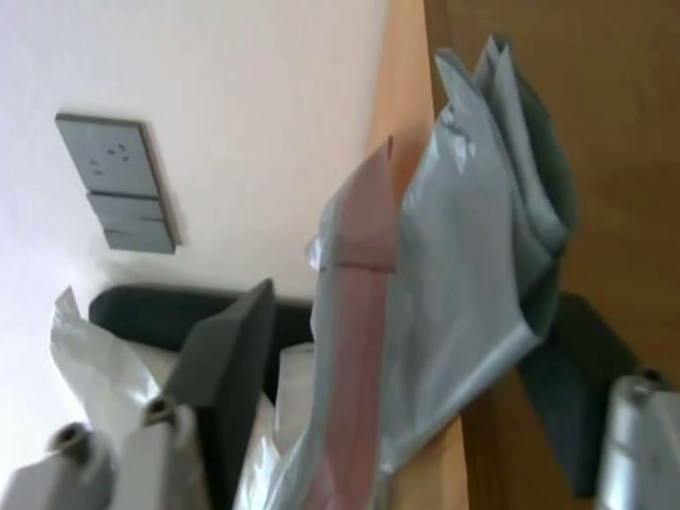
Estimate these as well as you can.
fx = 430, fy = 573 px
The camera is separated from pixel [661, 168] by 0.183 m.
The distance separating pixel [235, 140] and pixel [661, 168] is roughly 0.370 m.
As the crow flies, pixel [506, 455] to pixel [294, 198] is 0.405 m.
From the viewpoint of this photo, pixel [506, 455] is 0.122 m away.
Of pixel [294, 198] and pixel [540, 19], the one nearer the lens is pixel [540, 19].
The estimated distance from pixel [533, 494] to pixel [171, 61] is 0.386 m.
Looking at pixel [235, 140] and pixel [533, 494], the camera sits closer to pixel [533, 494].
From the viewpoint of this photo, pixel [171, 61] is 0.389 m away.
